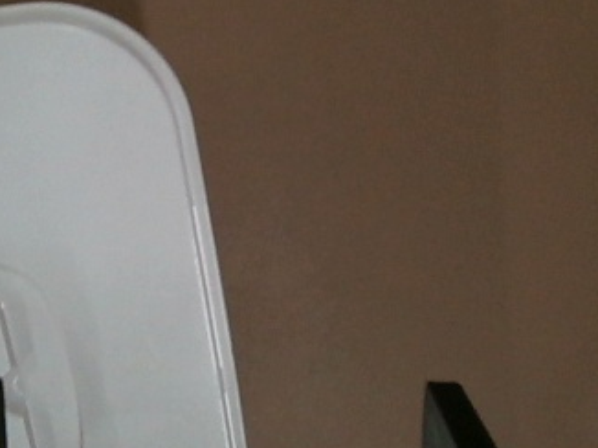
I'd like the distance from the camera to the surface at <340, 151>.
Answer: ~18.1 inches
Which has the lower depth value, the surface at <380, 291> or the surface at <188, 349>?
Answer: The surface at <188, 349>
Could you check which is nearer to the camera, the surface at <210, 406> or the surface at <380, 261>?
Answer: The surface at <210, 406>
How far back from the lens is the surface at <287, 311>?
Answer: ~19.0 inches
What's the distance to the surface at <99, 392> from the camera position?
Answer: ~12.7 inches
